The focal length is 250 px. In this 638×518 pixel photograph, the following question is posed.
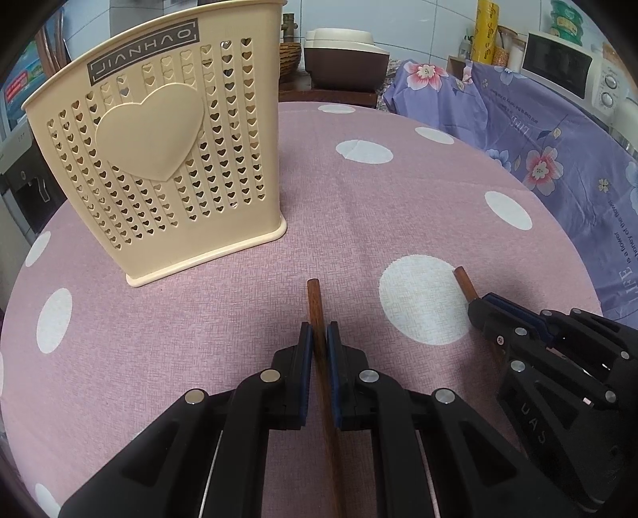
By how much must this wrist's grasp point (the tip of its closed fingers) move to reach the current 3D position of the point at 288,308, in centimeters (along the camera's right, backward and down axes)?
(-1.8, -0.9, -1.1)

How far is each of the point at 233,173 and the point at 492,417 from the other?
20.4cm

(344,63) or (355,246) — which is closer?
(355,246)

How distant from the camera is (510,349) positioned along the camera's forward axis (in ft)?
0.272

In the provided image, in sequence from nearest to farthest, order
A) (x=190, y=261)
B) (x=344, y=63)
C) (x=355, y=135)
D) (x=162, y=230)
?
(x=162, y=230)
(x=190, y=261)
(x=355, y=135)
(x=344, y=63)

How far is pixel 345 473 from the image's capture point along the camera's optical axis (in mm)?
84

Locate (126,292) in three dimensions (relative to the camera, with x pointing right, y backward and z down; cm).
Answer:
(-14.4, -14.0, 1.8)

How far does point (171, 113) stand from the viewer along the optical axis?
0.258 feet

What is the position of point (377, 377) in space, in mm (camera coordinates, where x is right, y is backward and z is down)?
(20, -76, 37)

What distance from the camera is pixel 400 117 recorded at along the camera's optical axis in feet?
1.257

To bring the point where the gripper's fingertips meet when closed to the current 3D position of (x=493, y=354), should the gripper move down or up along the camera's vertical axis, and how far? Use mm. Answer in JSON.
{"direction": "down", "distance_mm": 20}

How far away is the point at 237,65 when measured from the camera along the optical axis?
7.6 cm

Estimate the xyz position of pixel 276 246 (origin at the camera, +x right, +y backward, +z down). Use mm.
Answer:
(-31, -169, -14)

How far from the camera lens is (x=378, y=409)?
0.202 ft

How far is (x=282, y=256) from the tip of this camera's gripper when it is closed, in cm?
5.9

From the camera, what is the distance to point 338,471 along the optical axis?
84 millimetres

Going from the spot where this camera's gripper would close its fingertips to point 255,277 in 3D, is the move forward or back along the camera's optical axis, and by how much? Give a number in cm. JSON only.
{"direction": "forward", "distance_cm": 2.2}

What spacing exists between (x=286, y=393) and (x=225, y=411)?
21mm

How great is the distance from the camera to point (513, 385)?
0.063 meters

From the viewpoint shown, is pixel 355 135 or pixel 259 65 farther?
pixel 355 135

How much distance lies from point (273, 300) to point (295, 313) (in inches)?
0.63

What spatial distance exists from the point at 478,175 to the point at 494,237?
0.131 meters

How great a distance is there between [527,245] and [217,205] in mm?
277

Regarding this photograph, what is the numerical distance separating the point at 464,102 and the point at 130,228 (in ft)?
2.740

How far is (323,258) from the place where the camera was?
163 mm

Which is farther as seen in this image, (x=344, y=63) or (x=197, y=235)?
(x=344, y=63)

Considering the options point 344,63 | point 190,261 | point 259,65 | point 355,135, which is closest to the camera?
point 259,65
